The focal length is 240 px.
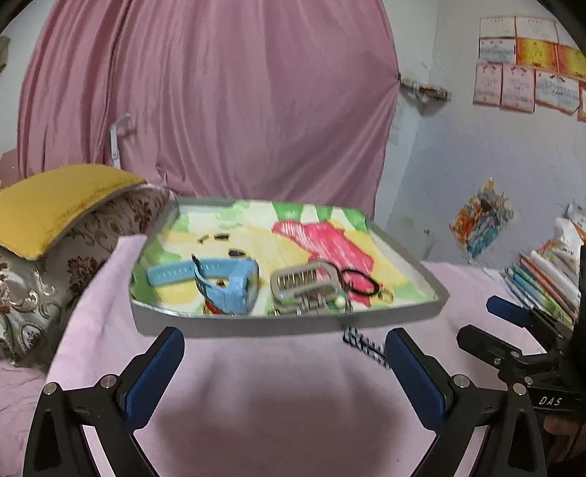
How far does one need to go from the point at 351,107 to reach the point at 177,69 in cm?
94.1

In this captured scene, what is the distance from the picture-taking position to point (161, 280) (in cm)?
20.7

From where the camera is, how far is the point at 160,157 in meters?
1.129

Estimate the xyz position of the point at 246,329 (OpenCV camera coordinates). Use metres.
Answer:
(-0.036, 0.071, 0.179)

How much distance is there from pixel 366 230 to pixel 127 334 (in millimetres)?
406

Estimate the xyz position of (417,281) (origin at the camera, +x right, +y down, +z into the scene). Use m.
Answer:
(0.181, 0.059, 0.315)

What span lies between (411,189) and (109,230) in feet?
5.146

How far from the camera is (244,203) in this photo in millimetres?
387

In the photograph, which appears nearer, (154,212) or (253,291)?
(253,291)

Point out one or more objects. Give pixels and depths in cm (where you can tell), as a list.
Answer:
- yellow pillow (48, 202)
- shallow tray (289, 321): 18.3 cm
- blue watch (225, 279)
- patterned cushion (32, 285)
- silver metal watch band (304, 283)
- pink curtain (210, 92): 102.0 cm

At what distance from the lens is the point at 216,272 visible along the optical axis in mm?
236

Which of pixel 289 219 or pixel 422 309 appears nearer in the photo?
pixel 422 309

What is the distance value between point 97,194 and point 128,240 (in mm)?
337

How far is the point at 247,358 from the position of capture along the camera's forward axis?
17.1cm

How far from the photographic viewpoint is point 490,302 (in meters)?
0.183

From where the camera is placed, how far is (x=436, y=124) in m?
1.179

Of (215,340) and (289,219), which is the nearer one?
(215,340)

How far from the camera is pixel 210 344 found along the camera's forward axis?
17.4cm
